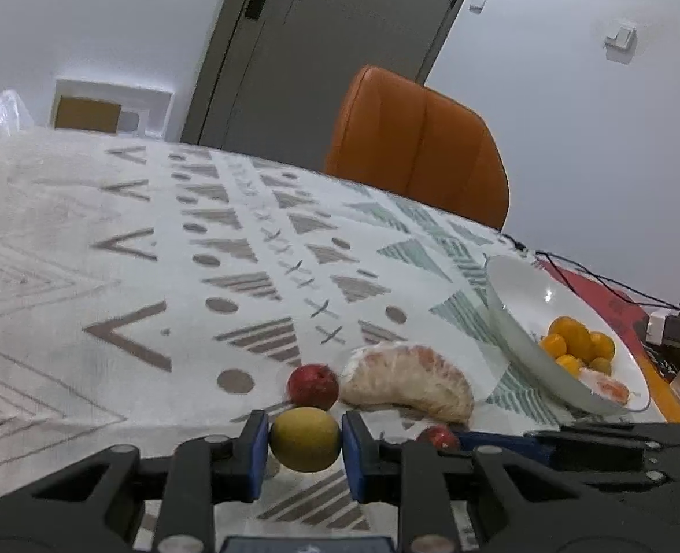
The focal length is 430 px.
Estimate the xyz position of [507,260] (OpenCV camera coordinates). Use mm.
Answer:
(171, -19, 415)

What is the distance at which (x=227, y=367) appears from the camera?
0.203 meters

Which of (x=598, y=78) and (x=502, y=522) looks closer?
(x=502, y=522)

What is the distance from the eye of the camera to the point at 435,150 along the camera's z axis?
2.840 feet

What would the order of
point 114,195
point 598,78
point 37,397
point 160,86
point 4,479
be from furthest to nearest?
point 160,86 > point 598,78 > point 114,195 > point 37,397 > point 4,479

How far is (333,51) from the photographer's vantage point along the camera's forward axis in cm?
153.4

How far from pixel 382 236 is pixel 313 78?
1381 mm

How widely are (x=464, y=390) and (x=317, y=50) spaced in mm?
1591

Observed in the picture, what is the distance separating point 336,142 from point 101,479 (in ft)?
2.181

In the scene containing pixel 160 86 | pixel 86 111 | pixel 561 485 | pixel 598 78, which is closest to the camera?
pixel 561 485

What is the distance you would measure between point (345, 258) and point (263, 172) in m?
0.164

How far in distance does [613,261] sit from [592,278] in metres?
0.260

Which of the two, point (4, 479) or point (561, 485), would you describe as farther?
point (4, 479)

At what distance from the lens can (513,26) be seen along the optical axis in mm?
1289

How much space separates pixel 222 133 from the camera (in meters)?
1.580

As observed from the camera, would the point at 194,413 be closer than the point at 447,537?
No

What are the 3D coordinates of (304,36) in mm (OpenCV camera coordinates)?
(-118, -922, 1461)

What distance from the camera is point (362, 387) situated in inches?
8.63

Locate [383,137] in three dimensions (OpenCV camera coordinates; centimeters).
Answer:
(8.1, -25.7, 76.5)

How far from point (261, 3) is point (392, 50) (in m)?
0.565

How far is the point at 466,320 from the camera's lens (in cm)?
34.8

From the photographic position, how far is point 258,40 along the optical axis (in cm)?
141.7

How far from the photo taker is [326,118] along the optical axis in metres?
1.692
